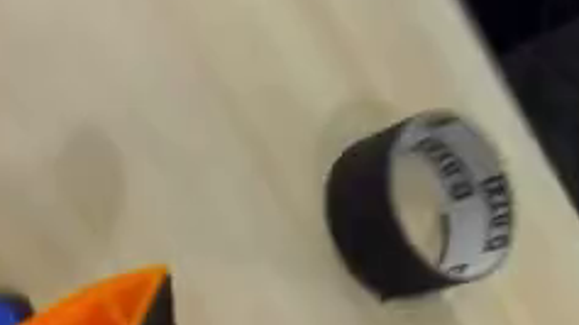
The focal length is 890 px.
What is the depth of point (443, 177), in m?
0.446
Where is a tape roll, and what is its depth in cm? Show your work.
Pixel: (440, 138)
Edges: (335, 241), (505, 173)
Apparent size = √((505 - 335)² + (241 - 173)²) = 183 px
True size ≈ 9.5 cm
Depth = focal length · true size / apparent size = 890 · 9.5 / 183 = 46.2 cm
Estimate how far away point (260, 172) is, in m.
0.416
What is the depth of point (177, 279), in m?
0.377
